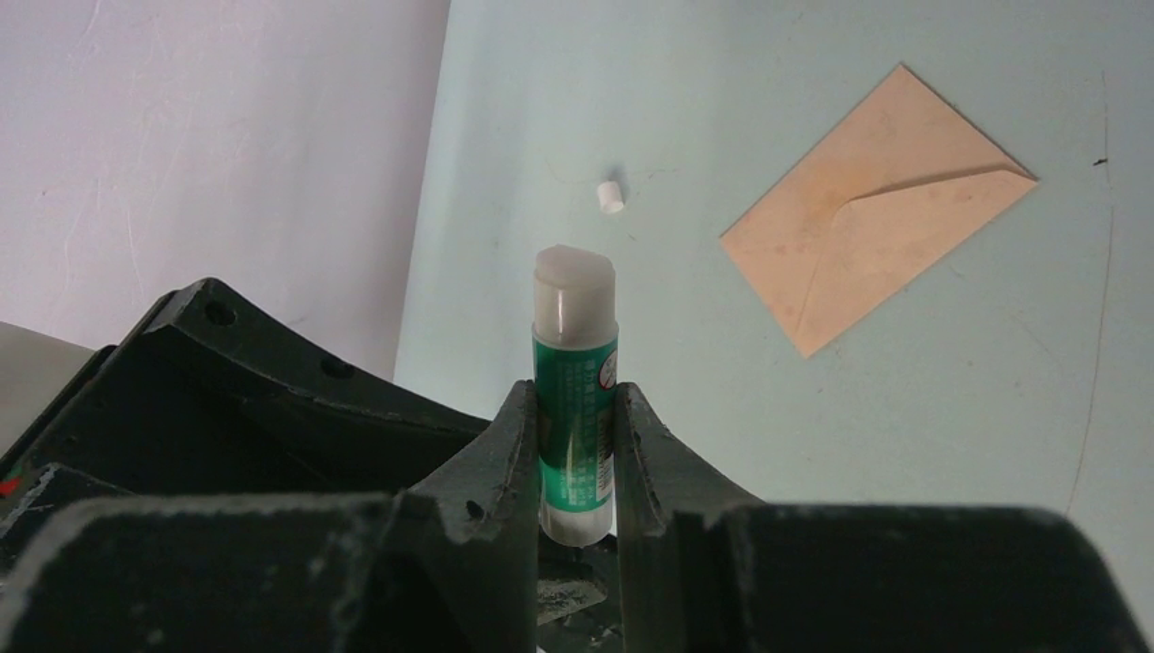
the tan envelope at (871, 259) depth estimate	36.8 cm.
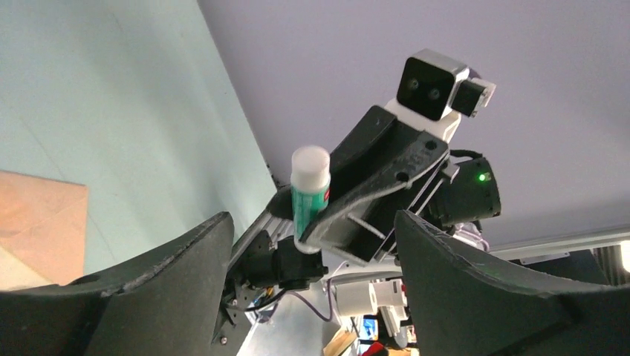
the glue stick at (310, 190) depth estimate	15.1 cm.
